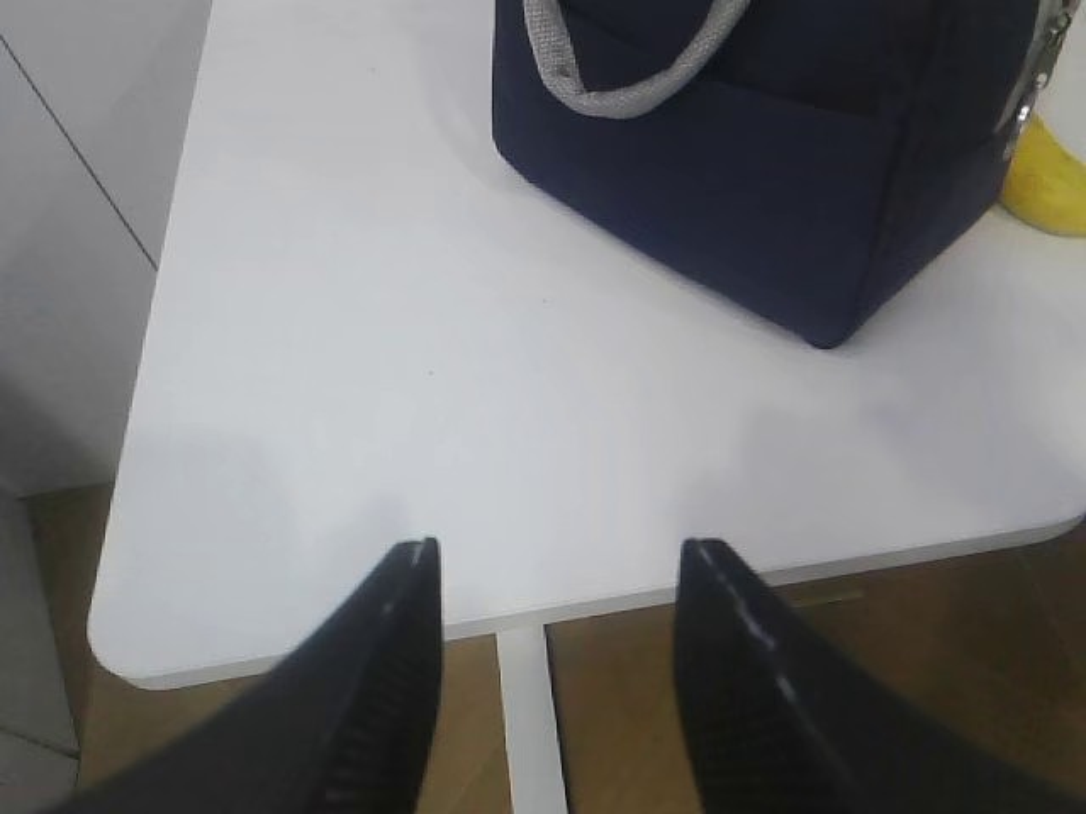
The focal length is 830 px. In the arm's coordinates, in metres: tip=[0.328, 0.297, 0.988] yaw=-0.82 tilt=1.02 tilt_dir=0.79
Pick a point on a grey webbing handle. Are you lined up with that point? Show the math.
Grey webbing handle: at (548, 34)
Where the gripper would land, going straight down: (585, 803)
Gap right in the picture ≈ -0.005 m
Gap up in the picture ≈ 0.240 m
Picture right, in the arm's axes = (cos(yaw), sin(yaw)) = (cos(-0.82), sin(-0.82)) = (0.682, -0.731)
Picture up, in the arm's axes = (-sin(yaw), cos(yaw)) = (0.731, 0.682)
Move = gap right × picture right + gap up × picture up = -0.005 × (0.682, -0.731) + 0.240 × (0.731, 0.682) = (0.172, 0.167) m
Target = tip + move = (0.328, 0.297) + (0.172, 0.167) = (0.500, 0.464) m
Length of the move = √(0.172² + 0.167²) = 0.240 m
Lined up (within 0.02 m)? 0.240 ≥ 0.02, so no
